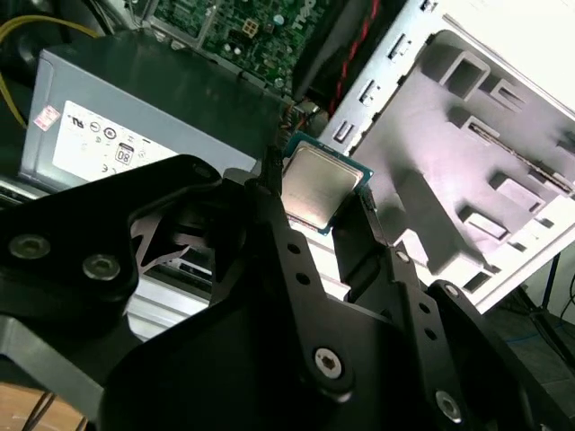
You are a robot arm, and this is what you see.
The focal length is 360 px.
Depth to the cpu near [314, 184], please. (Unit: centimeters)
roughly 14.8 centimetres
Depth to the surface at [444, 113], please. (Unit: centimeters)
roughly 33.5 centimetres
Depth to the surface at [320, 213], please. (Unit: centimeters)
roughly 15.5 centimetres
Depth to the surface at [388, 291], please. (Unit: centimeters)
roughly 10.4 centimetres
